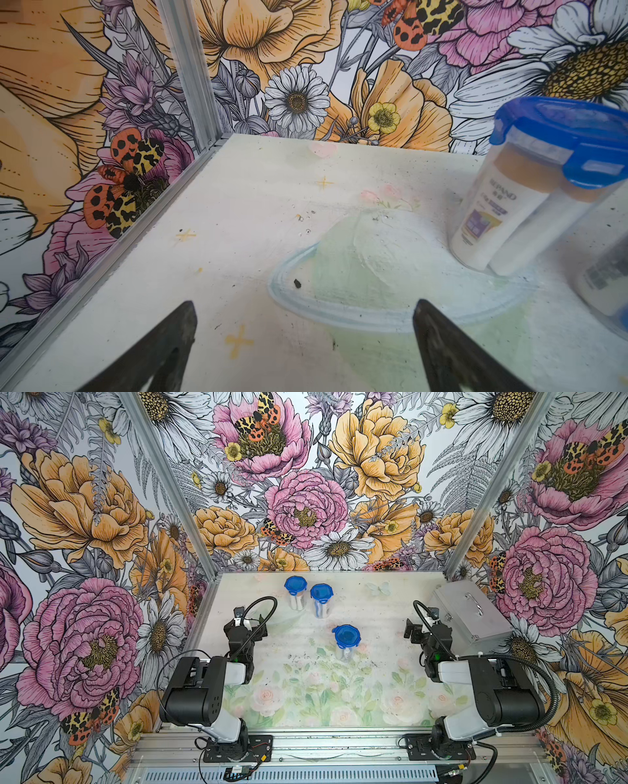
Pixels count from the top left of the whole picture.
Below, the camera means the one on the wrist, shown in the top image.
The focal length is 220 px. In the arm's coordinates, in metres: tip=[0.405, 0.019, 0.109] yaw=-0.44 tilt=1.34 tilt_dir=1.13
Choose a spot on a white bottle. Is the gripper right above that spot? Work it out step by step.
White bottle: pixel (499, 218)
Where the gripper would land: (306, 377)
Offset right in the image ≈ 0.164 m
Offset up in the image ≈ 0.087 m
Image right, in the arm's axes = (cos(yaw), sin(yaw)) = (cos(-0.44), sin(-0.44)) = (0.905, -0.426)
Image up, in the arm's axes = (-sin(yaw), cos(yaw)) = (0.426, 0.905)
Move = offset right × image right + offset up × image up = 0.164 × (0.905, -0.426) + 0.087 × (0.426, 0.905) = (0.185, 0.009) m
Goal = tip + move = (0.405, 0.019) + (0.185, 0.009) = (0.590, 0.028) m
Length of the move = √(0.185² + 0.009²) = 0.185 m
Lined up (within 0.02 m)? 0.185 ≥ 0.02, so no
